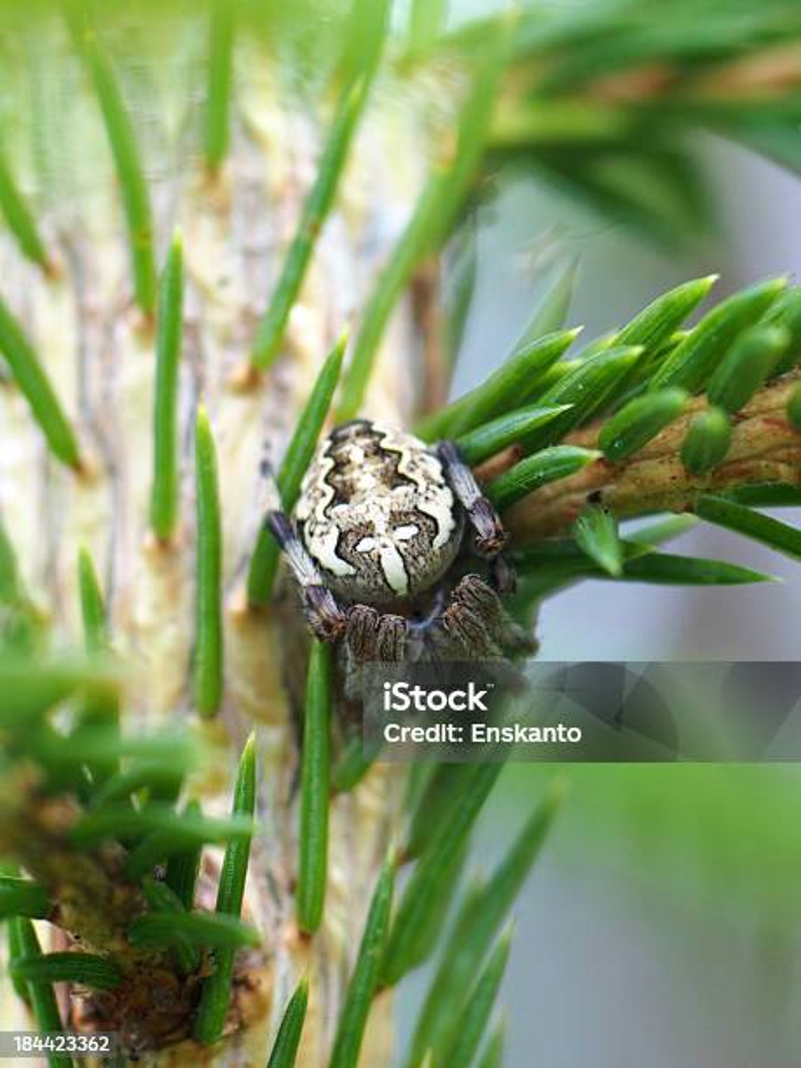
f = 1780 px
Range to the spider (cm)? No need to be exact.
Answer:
About 7cm from the camera.
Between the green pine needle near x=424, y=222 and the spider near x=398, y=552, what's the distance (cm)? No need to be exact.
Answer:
Straight line: 2cm.
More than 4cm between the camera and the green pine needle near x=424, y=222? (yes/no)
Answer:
Yes
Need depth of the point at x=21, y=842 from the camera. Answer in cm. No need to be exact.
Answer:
That's 5cm.
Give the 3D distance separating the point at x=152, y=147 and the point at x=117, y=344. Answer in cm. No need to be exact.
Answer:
It's about 1cm.
